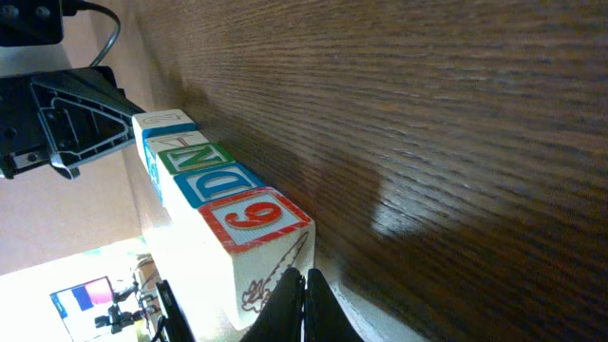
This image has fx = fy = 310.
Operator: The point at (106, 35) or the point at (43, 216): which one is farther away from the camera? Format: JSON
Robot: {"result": "point at (43, 216)"}
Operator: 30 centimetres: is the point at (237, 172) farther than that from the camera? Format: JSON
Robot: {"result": false}
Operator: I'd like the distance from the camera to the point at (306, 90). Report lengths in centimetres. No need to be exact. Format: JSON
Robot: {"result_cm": 9}
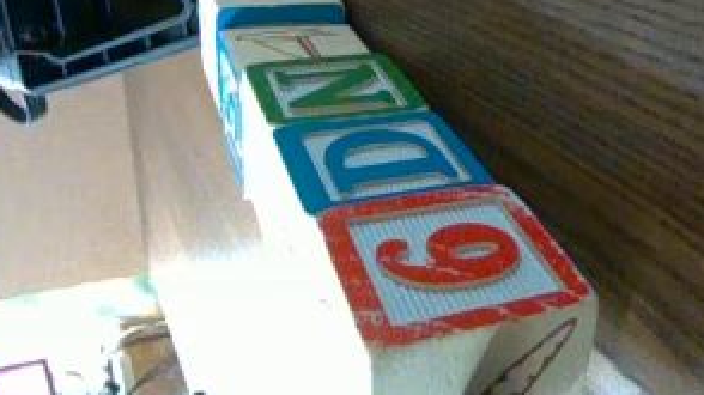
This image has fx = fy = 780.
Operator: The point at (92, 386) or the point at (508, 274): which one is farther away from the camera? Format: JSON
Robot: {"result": "point at (92, 386)"}
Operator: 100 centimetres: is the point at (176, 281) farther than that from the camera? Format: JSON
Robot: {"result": false}
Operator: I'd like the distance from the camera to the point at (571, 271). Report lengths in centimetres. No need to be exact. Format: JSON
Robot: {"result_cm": 10}
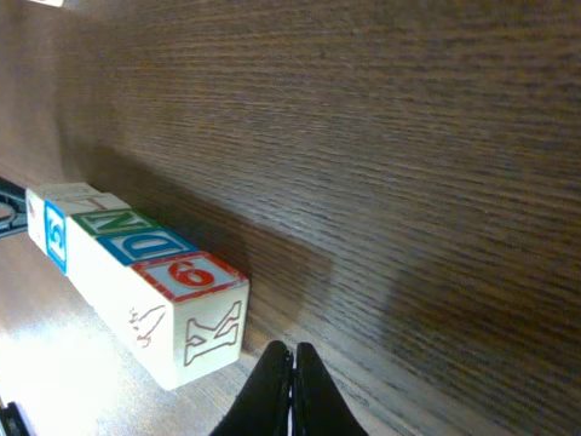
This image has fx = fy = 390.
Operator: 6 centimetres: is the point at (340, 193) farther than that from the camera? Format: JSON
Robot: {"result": true}
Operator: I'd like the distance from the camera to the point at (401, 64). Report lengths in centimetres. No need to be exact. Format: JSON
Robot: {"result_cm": 9}
